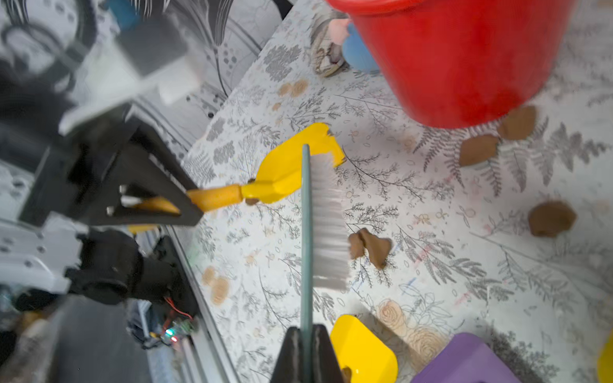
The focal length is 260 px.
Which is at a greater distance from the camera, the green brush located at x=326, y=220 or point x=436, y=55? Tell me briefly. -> Point x=436, y=55, by depth.
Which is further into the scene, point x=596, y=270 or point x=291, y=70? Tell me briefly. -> Looks like point x=291, y=70.
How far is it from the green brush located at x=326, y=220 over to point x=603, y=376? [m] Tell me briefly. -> About 0.217 meters, straight-line.
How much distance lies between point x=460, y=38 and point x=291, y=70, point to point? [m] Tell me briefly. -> About 0.389 meters, straight-line.
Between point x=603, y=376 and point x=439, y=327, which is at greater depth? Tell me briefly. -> Looks like point x=439, y=327.
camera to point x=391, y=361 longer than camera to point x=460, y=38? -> Yes.
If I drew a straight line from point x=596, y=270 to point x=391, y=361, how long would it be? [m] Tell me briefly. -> roughly 0.170 meters
